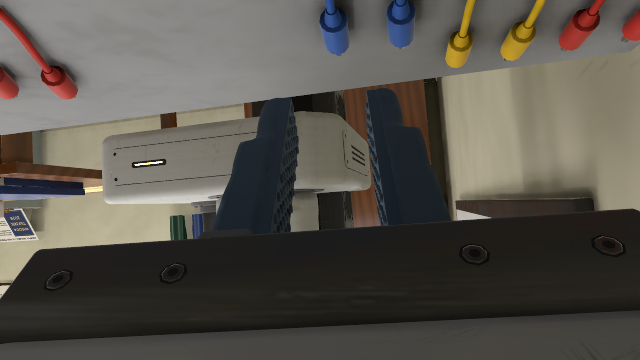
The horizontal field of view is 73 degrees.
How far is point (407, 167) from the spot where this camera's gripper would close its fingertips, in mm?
56

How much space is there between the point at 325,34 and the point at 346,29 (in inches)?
0.40

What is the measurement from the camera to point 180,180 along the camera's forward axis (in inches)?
21.23

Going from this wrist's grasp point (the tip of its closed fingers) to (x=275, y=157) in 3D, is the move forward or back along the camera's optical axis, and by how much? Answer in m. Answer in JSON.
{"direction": "back", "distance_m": 0.037}

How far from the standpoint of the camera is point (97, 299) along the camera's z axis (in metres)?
0.071

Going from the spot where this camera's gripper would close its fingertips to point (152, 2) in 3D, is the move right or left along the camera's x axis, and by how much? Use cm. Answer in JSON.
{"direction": "left", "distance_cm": 7.5}

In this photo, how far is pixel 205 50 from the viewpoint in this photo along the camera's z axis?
241 millimetres

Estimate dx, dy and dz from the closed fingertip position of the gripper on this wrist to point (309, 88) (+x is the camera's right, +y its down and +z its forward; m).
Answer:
(-0.012, -0.046, 0.170)

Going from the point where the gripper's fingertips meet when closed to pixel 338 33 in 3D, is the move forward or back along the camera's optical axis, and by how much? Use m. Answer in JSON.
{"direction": "forward", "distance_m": 0.039}

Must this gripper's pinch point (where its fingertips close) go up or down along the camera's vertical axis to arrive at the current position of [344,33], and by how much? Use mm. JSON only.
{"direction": "up", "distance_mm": 46}

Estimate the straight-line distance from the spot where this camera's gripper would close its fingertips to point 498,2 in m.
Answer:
0.111

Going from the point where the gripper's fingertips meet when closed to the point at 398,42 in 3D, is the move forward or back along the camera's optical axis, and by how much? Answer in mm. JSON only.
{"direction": "forward", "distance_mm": 56}

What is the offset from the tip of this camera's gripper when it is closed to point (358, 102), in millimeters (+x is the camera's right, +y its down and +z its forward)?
(222, -431, 2387)

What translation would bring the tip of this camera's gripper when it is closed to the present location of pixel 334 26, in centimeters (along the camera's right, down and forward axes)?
(0.2, -4.7, 3.6)

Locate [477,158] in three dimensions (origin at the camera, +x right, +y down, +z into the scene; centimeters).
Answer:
(46.1, -6.3, 127.2)

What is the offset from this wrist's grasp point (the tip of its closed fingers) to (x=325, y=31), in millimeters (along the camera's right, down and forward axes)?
(-2, -45, 38)

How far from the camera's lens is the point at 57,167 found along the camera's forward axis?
121.6 centimetres

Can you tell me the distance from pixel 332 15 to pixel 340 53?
0.125ft

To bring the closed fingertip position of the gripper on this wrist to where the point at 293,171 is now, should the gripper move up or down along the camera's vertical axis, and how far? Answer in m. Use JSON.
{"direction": "down", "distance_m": 0.020}

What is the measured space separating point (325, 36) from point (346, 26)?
0.011 meters
